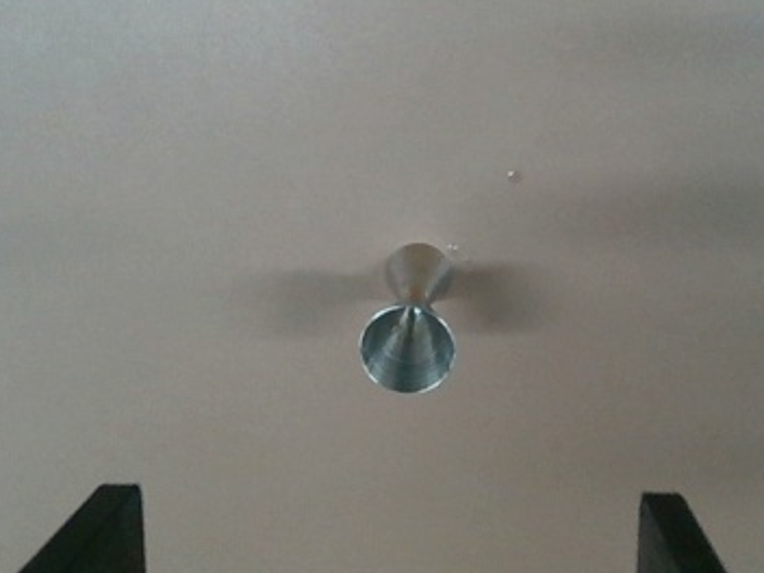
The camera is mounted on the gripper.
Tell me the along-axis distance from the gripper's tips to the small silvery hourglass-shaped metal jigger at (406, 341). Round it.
0.28 m
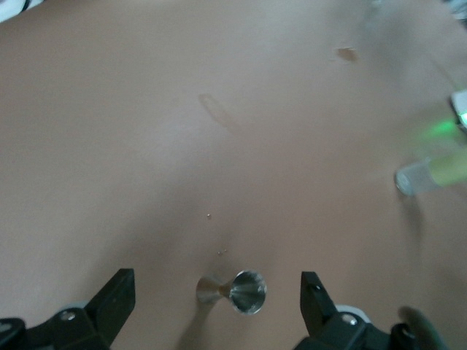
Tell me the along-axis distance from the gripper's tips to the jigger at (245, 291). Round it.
0.17 m
